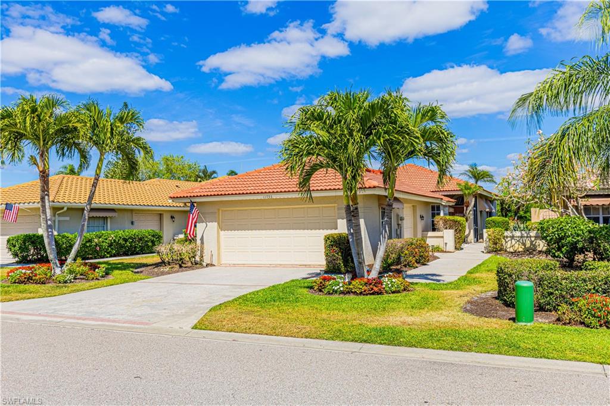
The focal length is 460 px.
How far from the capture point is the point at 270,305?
31.4 ft

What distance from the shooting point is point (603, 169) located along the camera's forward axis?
10516mm

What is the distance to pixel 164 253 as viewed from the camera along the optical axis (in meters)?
17.2

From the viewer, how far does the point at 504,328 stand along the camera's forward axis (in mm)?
7184

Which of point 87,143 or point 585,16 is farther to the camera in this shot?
point 87,143

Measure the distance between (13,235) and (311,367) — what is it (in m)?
21.0

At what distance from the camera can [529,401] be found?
457 centimetres

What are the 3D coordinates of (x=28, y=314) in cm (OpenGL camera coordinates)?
(-575, -231, -952)

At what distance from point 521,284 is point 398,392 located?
3760mm

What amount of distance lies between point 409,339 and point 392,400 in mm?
2141

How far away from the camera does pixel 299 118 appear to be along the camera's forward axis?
10609 mm

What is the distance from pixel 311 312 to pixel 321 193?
7.54m

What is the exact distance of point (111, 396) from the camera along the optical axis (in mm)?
4855

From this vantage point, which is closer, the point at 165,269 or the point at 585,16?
the point at 585,16

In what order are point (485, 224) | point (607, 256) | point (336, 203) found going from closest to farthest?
point (607, 256)
point (336, 203)
point (485, 224)

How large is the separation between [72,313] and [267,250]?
8.63m

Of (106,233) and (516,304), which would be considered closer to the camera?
(516,304)

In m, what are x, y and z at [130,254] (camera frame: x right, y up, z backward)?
(-8.87, -2.61, -23.23)

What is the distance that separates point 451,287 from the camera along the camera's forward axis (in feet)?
37.2

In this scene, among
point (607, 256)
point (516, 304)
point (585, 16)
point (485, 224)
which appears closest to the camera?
point (516, 304)

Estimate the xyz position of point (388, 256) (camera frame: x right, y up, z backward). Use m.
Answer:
(2.75, -1.76, -15.14)

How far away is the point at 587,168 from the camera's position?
33.1 ft

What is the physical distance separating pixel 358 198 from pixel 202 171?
1610 inches
